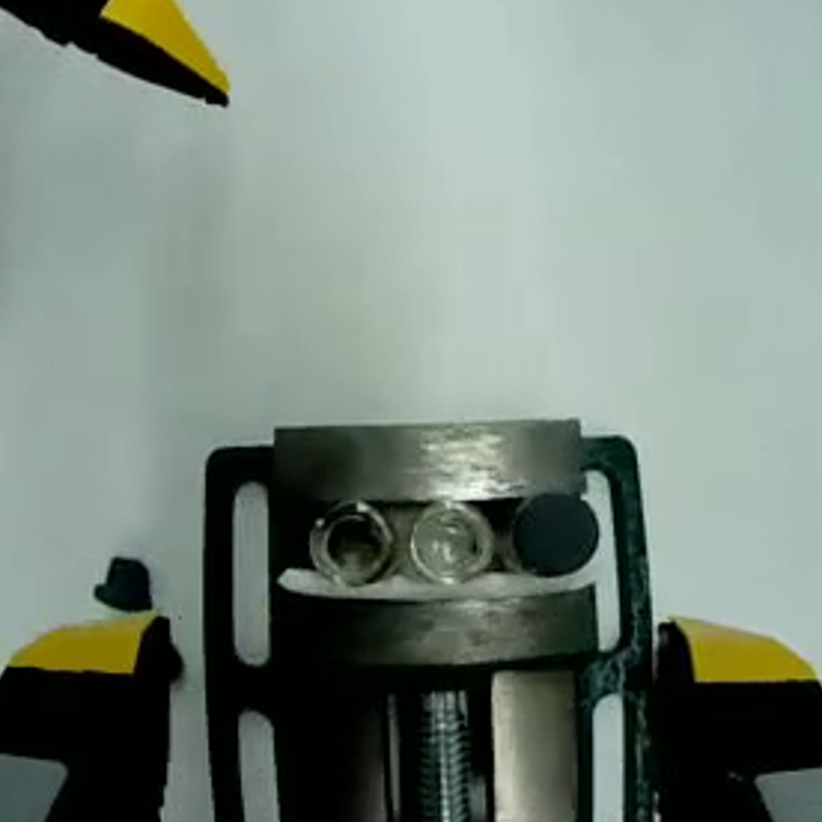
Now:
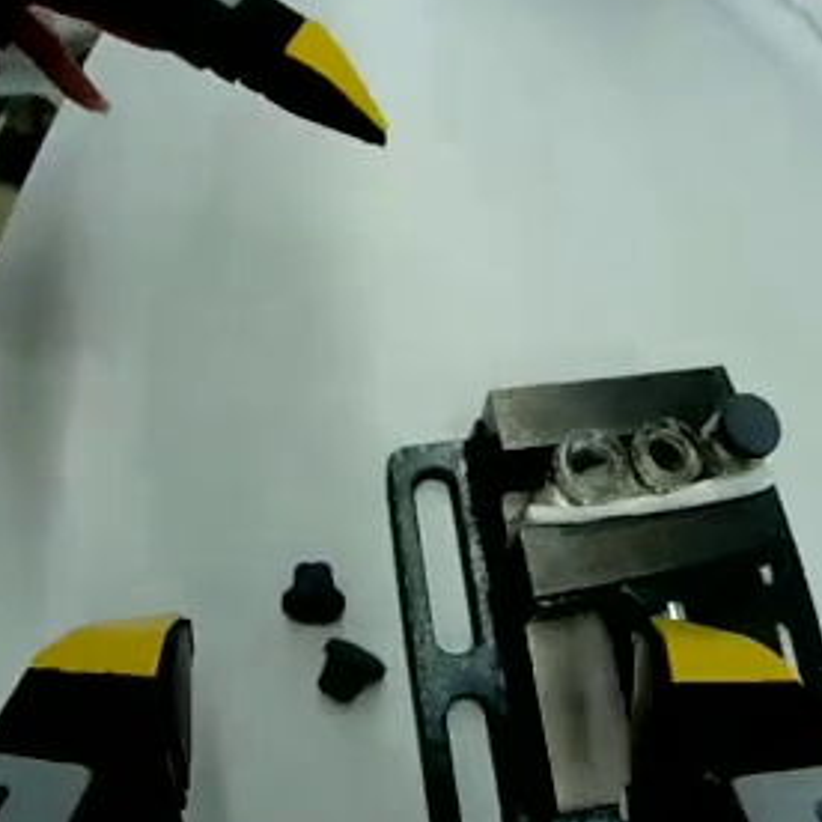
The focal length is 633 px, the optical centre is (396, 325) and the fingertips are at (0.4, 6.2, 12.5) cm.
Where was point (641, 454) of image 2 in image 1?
[423, 536]
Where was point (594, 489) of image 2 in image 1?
[356, 567]
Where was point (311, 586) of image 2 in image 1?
[123, 582]
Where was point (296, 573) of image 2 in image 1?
[110, 567]
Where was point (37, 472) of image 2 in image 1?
out of view
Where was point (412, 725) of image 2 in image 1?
[204, 724]
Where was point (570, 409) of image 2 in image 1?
[359, 465]
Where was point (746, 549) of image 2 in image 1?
[539, 652]
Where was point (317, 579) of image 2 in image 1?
[129, 575]
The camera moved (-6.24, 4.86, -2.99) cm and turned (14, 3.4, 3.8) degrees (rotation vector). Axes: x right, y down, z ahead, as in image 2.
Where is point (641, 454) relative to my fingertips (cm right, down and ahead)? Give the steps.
Same point in image 1: (423, 536)
Lens distortion: large, but it mostly cancels out here
Without the rotation = (423, 536) rotated by (-14, -3.4, -3.8) degrees = (407, 725)
Shift in y = 725 − 454 = 271 px
Pixels from centre = 725 − 325 = 400 px
Depth = (focal length × move down − pixels from centre × move ahead) / shift = (633 × 4.86 − 400 × (-2.99)) / 271 = (3076.38 − (-1196)) / 271 = 4272.38 / 271 = 15.8 cm
Right of the camera ≈ 6.6 cm
Down from the camera ≈ 3.4 cm
From the fingertips = (right, down, depth) − fingertips = (6.6, 3.4, 15.8) − (0.4, 6.2, 12.5) = (6.2, -2.8, 3.3) cm
Would closing now pinch that exact spot? no
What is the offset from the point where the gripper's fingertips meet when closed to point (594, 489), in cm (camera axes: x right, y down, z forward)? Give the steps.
Same point in image 1: (356, 567)
Lens distortion: small
Without the rotation = (356, 567) rotated by (-14, -3.4, -3.8) degrees = (334, 773)
Shift in y = 773 − 489 = 284 px
Pixels from centre = 773 − 325 = 448 px
Depth = (focal length × move down − pixels from centre × move ahead) / shift = (633 × 4.86 − 448 × (-2.99)) / 284 = (3076.38 − (-1339.52)) / 284 = 4415.9 / 284 = 15.5 cm
Right of the camera ≈ 5.2 cm
Down from the camera ≈ 4.3 cm
From the fingertips = (right, down, depth) − fingertips = (5.2, 4.3, 15.5) − (0.4, 6.2, 12.5) = (4.8, -1.9, 3.0) cm
Would closing now pinch that exact spot? no
